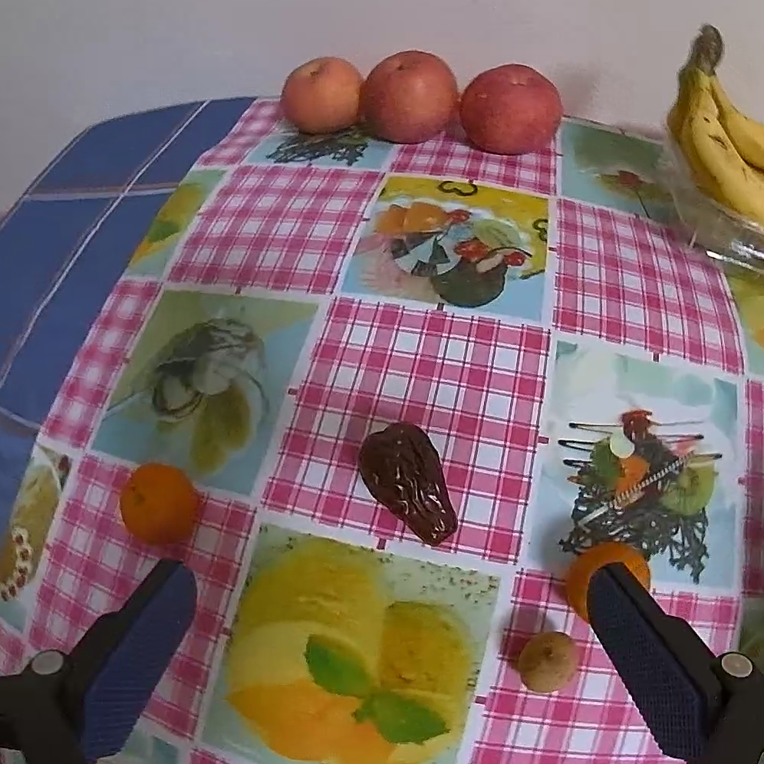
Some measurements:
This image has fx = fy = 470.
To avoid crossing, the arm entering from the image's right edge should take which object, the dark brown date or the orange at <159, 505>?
the dark brown date
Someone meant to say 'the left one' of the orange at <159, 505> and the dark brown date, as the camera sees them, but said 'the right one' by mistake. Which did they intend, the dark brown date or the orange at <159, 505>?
the orange
